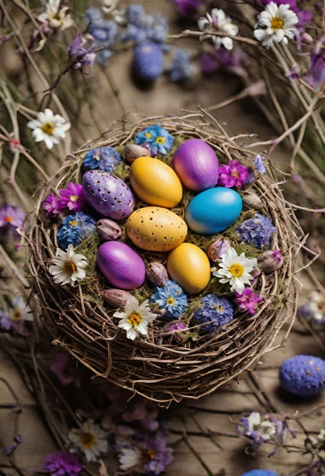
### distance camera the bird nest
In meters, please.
Around 0.494 m.

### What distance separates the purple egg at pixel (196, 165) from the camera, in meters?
Around 0.513 m.

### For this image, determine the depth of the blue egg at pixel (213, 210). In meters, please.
Around 0.503 m.

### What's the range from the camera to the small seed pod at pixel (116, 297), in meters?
Around 0.495 m.

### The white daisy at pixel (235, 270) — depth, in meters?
Around 0.493 m.

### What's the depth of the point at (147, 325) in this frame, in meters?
Around 0.491 m.

